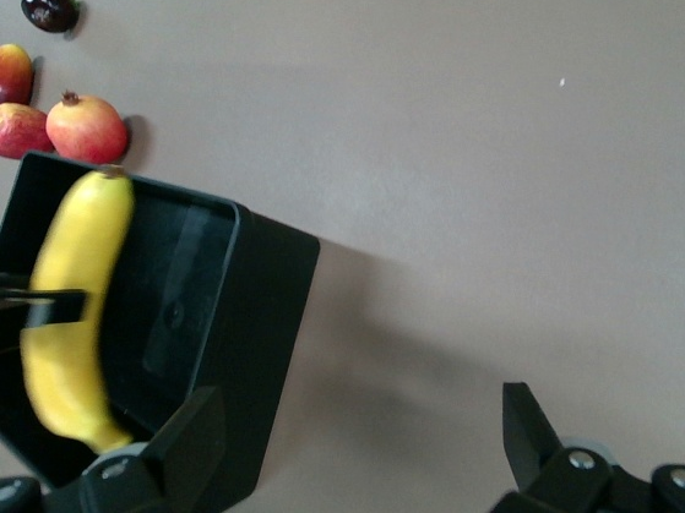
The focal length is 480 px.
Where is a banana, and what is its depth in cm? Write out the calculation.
Location: (72, 282)
Endpoints: (76, 440), (77, 180)
Span in the image = √((77 − 76)² + (440 − 180)²) = 260 px
Physical span ≈ 20.0 cm
Depth = focal length × physical span / span in the image = 480 × 20.0 / 260 = 36.9 cm
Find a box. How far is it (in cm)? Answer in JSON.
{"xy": [265, 294], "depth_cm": 33.4}
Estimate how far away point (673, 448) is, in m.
0.26
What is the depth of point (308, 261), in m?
0.38
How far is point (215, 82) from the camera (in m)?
0.51
